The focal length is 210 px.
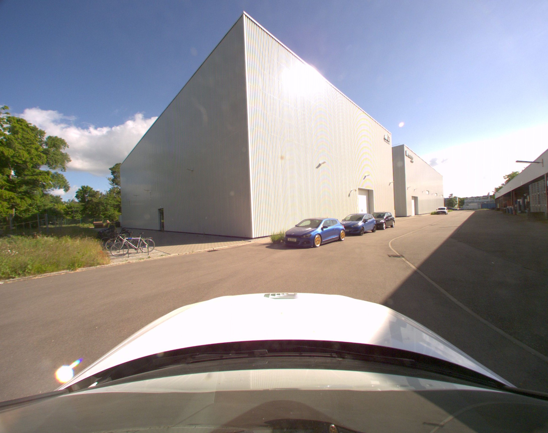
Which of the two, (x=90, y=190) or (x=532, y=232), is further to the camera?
(x=90, y=190)

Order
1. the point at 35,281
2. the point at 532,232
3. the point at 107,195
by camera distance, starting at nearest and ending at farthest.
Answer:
1. the point at 35,281
2. the point at 532,232
3. the point at 107,195

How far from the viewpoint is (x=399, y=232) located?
1542 cm

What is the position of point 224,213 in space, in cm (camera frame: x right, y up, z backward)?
(-403, 14, -1547)

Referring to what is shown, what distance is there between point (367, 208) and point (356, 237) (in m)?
17.0

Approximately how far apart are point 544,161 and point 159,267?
28.5 m

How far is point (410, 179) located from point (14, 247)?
52676 mm

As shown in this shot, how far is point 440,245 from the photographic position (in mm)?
8517

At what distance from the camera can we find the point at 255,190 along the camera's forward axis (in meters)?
13.5

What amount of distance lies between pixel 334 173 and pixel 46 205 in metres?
58.9

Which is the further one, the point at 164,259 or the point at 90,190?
the point at 90,190

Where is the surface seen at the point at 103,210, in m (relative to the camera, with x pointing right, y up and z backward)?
(-59.97, 1.50, -70.41)

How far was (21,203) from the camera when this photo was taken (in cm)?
3031

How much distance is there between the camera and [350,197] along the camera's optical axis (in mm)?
23129

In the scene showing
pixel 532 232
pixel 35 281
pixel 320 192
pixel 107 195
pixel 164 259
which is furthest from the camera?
pixel 107 195

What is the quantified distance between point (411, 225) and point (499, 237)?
11.4 metres

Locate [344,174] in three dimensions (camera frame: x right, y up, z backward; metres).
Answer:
(7.23, 4.36, -22.26)

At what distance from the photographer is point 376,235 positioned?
13.5 metres

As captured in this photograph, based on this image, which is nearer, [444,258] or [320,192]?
[444,258]

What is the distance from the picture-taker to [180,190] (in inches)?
812

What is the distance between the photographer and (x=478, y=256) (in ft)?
20.5

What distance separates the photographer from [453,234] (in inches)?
455

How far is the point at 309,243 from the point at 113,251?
34.3 ft
